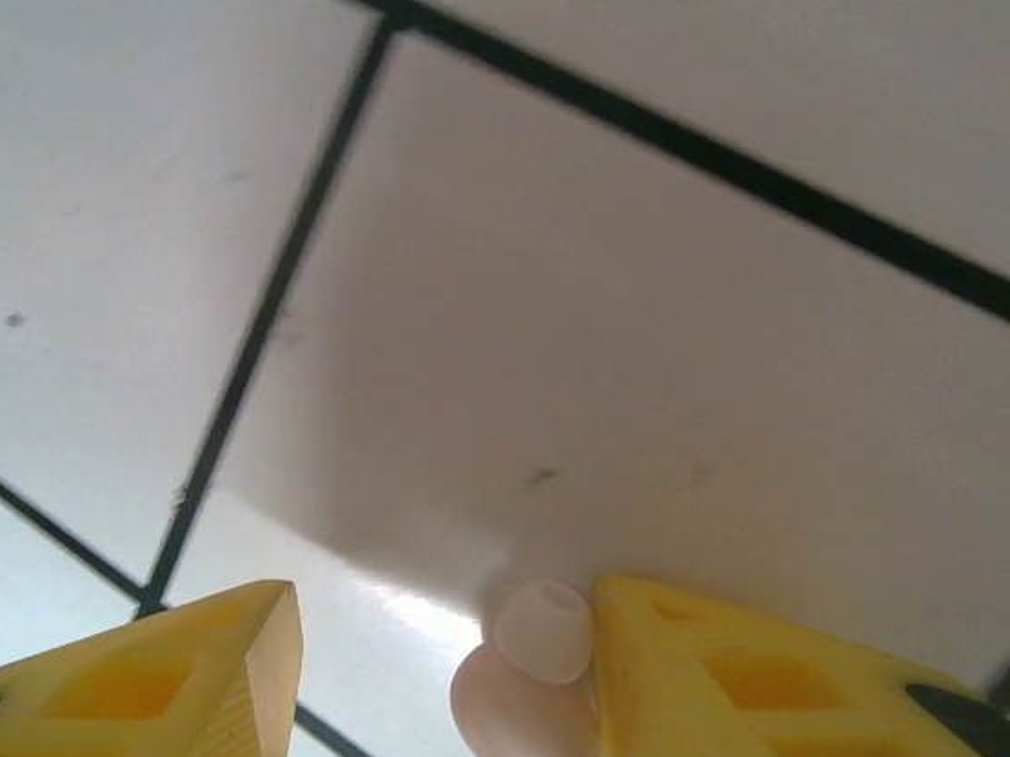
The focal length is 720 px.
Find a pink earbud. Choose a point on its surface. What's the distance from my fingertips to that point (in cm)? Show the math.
Where the fingertips would meet: pixel (444, 615), depth ≈ 9.3 cm
Pink earbud: pixel (538, 661), depth ≈ 8.8 cm
Forward = object depth − fingertip depth = 8.8 − 9.3 = -0.5 cm
Right of the fingertips ≈ 1.2 cm
Down from the fingertips ≈ 0.4 cm
Total distance = √(forward² + right² + down²) = √((-0.5)² + 1.2² + 0.4²) = 1.4 cm
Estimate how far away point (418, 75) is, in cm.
8.9
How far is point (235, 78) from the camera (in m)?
0.097
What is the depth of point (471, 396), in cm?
9.4
